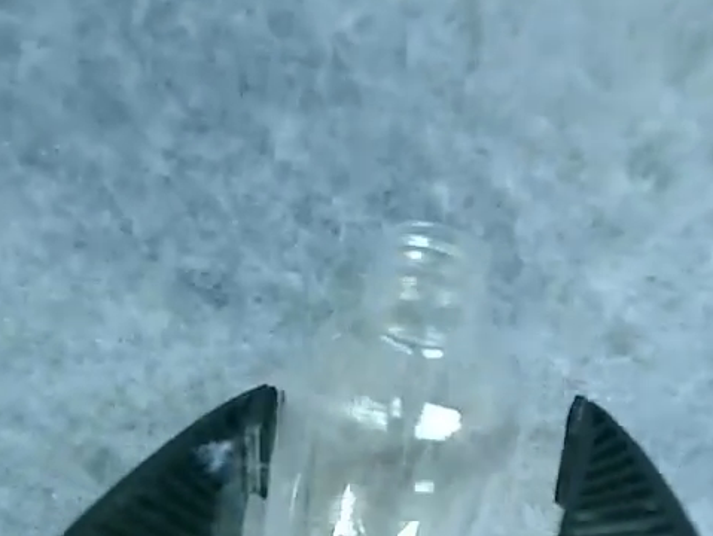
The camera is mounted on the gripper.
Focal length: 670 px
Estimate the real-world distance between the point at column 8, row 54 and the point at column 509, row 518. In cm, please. Around 13.7 centimeters, point to point.
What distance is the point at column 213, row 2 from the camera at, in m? The depth is 0.111 meters.
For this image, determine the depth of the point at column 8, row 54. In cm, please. Around 11.5 centimeters.
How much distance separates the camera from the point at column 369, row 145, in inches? About 4.7 inches.
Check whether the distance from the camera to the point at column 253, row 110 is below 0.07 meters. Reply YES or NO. NO
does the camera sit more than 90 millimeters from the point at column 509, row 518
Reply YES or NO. YES
